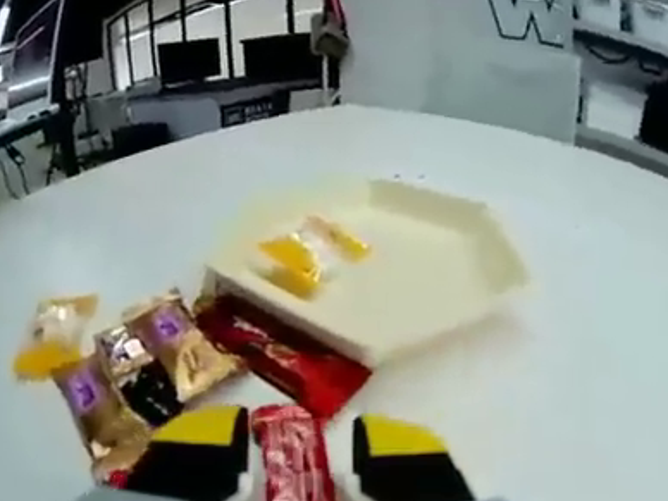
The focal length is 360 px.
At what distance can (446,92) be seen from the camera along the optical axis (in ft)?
3.153

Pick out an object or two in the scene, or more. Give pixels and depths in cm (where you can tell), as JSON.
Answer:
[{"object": "red wrapped bar", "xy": [296, 494], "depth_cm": 8.4}, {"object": "white table", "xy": [658, 383]}, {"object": "cream container", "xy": [460, 279], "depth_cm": 24.3}]

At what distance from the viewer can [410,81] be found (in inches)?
91.33

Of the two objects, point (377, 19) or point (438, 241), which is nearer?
point (438, 241)

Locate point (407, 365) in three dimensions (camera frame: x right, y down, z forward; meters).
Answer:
(0.040, 0.062, 0.185)

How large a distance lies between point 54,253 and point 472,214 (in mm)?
394

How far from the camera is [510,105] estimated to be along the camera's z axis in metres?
0.859

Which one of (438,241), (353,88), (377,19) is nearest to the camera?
(438,241)

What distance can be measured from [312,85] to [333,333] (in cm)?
266.8

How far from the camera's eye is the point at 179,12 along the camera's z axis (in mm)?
3816

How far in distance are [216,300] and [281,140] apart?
1.578 ft

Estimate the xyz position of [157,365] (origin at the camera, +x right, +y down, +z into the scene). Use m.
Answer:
(-0.090, 0.060, 0.163)

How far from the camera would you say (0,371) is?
14.9cm

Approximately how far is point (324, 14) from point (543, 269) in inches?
100.99

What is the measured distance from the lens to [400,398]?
16.6 cm

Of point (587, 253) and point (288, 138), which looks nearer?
point (587, 253)

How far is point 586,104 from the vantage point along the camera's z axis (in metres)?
1.503

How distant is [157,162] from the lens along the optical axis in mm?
539
